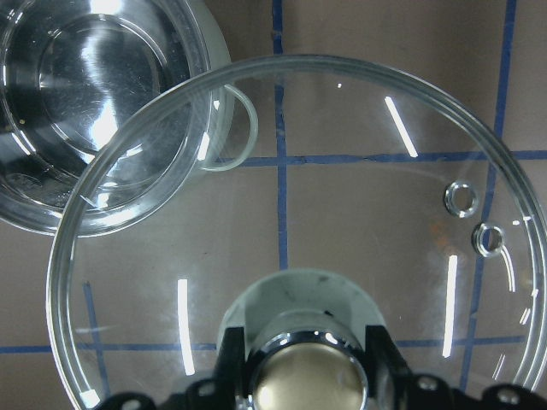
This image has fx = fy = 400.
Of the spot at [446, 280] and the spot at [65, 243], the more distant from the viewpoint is the spot at [446, 280].
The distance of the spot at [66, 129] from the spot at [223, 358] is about 35.3 cm.
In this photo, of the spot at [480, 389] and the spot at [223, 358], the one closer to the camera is the spot at [223, 358].
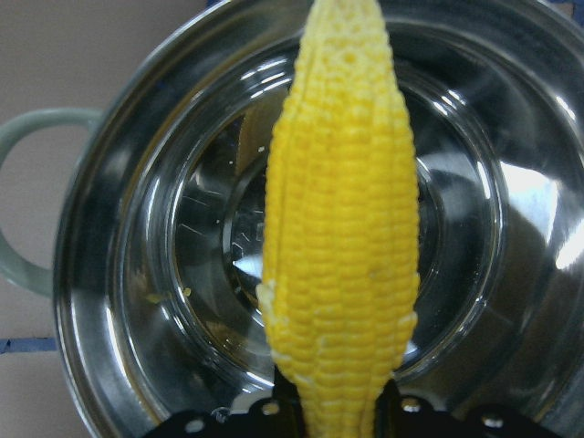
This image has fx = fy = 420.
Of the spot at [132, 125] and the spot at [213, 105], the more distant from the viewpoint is the spot at [213, 105].
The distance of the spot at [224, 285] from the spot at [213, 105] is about 10.8 cm.
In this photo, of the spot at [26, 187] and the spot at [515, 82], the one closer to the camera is the spot at [515, 82].
